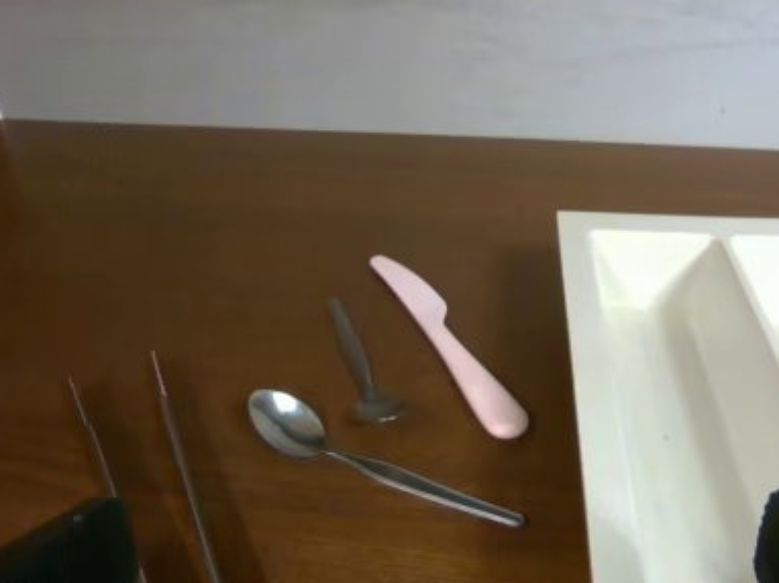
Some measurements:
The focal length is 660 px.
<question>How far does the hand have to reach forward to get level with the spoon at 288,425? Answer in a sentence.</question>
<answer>Along the tool axis, the spoon at 288,425 sits beyond the tool tip by 195 mm.</answer>
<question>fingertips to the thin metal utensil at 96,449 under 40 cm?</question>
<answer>yep</answer>
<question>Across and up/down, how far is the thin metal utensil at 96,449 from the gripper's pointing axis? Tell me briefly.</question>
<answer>Shift 171 mm to the left and 135 mm down.</answer>
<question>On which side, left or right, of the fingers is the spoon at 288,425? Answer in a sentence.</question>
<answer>To grasp the spoon at 288,425, the jaws have to slide left.</answer>
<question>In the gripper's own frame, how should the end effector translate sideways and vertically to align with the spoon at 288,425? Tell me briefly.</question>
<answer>It's 80 mm to the left and 130 mm down.</answer>
